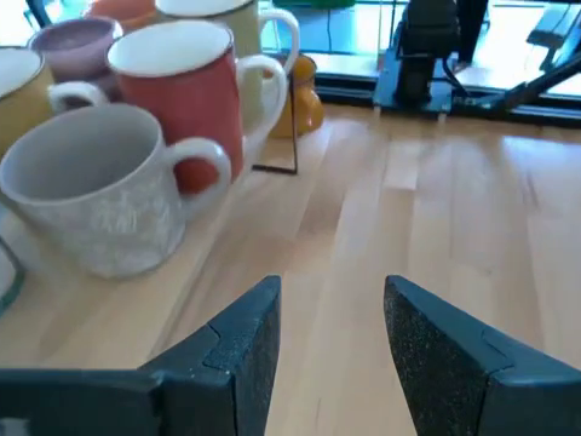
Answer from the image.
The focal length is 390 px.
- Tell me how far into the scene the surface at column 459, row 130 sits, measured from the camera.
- 25.3 in
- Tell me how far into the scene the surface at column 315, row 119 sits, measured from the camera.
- 24.4 in
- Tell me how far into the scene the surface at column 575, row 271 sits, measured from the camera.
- 17.8 in
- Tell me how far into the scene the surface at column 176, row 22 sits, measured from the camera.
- 12.5 in
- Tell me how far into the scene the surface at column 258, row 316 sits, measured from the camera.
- 3.1 in
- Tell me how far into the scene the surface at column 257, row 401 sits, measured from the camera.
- 2.9 in
